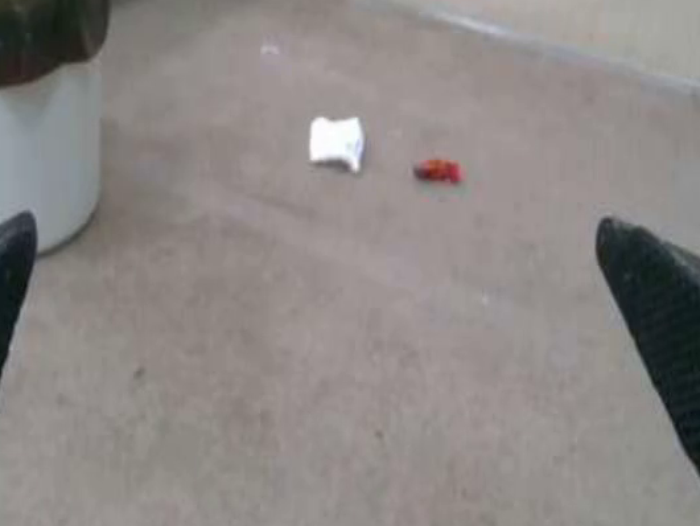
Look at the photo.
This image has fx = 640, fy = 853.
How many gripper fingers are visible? Two.
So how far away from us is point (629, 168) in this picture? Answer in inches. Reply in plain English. The distance from the camera to point (629, 168) comes out to 43.3 in.
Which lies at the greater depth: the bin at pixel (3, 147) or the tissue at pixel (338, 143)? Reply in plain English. Measured from the camera, the farther of the bin at pixel (3, 147) and the tissue at pixel (338, 143) is the tissue.
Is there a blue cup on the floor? No, there isn't.
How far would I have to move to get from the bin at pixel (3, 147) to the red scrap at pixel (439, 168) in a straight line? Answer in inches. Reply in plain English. From the bin at pixel (3, 147) to the red scrap at pixel (439, 168) it is 23.6 in.
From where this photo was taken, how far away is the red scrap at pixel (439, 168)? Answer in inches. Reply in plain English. In camera coordinates, the red scrap at pixel (439, 168) has a depth of 38.0 in.
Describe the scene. A beige floor stretches between two dark gripper fingers at the left and right edges. A crumpled white item and a small red item lie on the floor, and a white container with a dark top edge stands at the upper left. A pale strip runs along the floor's edge at the upper right.
